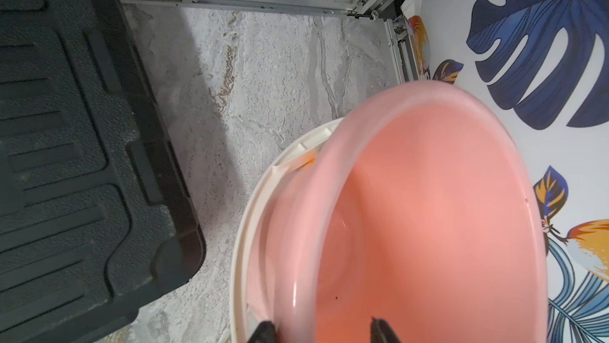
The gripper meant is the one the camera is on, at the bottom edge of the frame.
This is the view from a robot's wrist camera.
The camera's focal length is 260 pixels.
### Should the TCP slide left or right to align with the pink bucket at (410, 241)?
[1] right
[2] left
1

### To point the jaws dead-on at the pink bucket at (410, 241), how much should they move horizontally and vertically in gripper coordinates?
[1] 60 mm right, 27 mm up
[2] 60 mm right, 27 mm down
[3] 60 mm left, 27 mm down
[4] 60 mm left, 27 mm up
2

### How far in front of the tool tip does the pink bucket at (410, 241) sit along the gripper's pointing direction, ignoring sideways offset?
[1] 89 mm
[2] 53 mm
1

